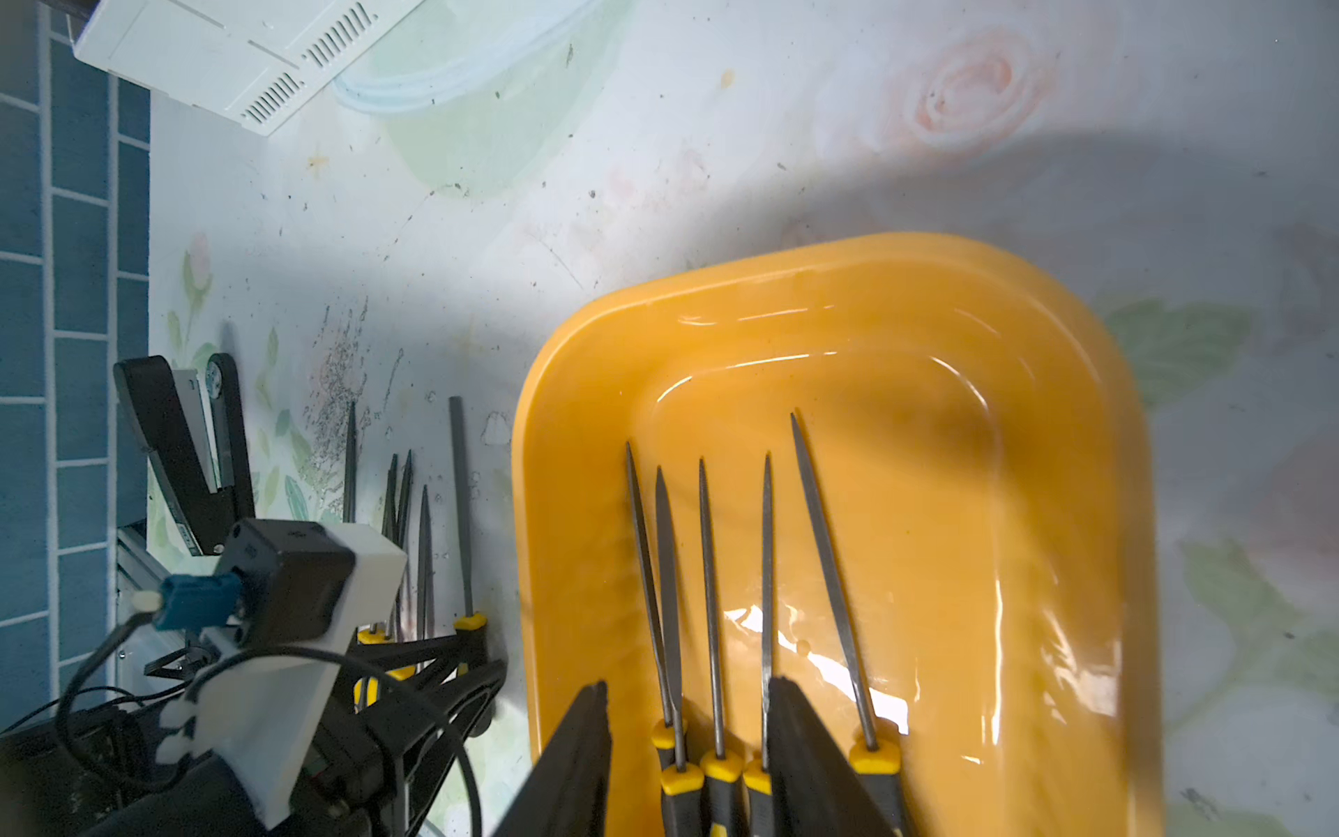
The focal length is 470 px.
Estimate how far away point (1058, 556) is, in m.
0.13
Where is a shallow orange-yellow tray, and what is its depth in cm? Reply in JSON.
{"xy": [950, 373], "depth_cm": 15.7}
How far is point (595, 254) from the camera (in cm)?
22.5
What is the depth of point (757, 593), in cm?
19.3
